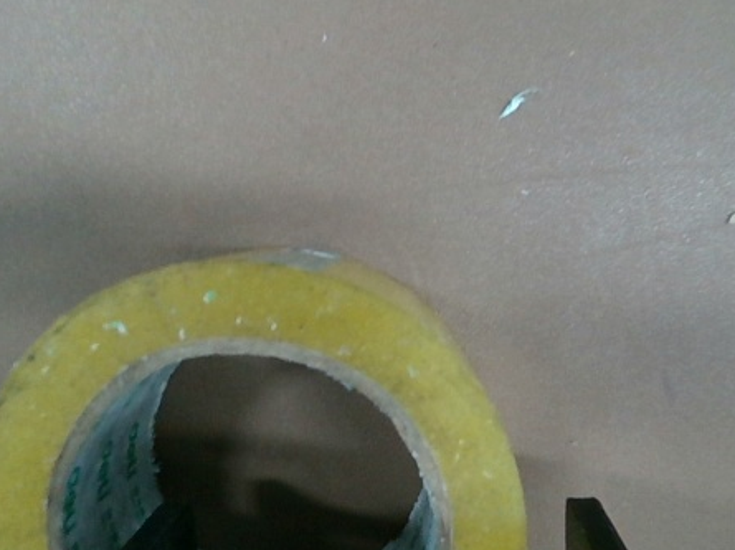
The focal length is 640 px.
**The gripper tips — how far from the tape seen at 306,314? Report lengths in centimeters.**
6.9

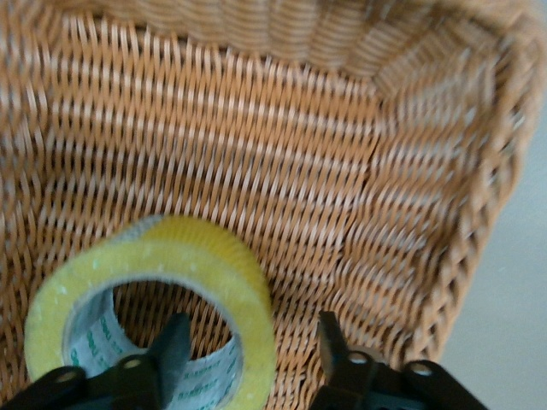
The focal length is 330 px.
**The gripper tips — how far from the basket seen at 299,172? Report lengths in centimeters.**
8.3

